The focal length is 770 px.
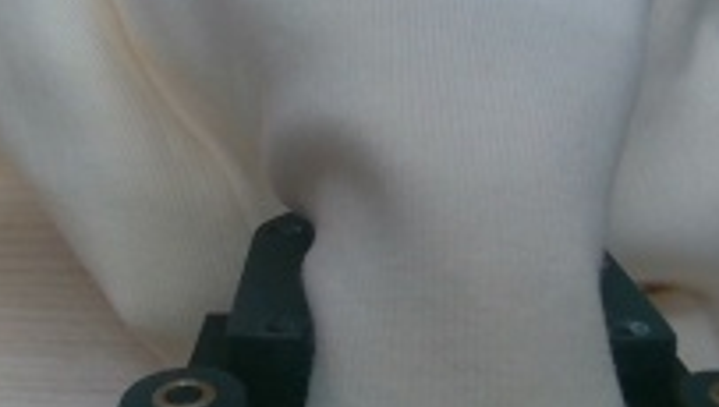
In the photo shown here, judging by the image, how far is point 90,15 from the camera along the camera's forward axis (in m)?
0.11

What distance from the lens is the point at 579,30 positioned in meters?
0.08

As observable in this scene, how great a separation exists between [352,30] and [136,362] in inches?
3.82

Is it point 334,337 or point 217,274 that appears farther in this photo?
point 217,274

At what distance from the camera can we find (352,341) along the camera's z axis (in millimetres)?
75

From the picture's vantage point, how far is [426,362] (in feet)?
0.23

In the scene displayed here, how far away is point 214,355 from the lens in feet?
0.27

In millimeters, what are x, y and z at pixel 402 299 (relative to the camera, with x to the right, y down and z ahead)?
(4, 9, 74)

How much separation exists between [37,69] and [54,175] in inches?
0.61

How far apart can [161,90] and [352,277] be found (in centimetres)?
4.8

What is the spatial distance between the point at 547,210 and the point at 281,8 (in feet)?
0.12

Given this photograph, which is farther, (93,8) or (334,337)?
(93,8)

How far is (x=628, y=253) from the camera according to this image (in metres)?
0.12

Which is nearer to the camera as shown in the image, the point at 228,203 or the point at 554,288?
the point at 554,288

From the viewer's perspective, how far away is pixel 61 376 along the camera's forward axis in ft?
0.49

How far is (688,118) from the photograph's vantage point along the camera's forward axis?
123 mm

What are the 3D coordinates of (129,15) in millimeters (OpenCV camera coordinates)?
(-33, -27, 110)

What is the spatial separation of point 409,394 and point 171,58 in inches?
2.30

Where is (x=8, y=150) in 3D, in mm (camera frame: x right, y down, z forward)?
(-54, -8, 118)

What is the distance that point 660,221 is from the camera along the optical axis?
0.11 metres

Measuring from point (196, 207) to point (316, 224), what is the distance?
0.100ft
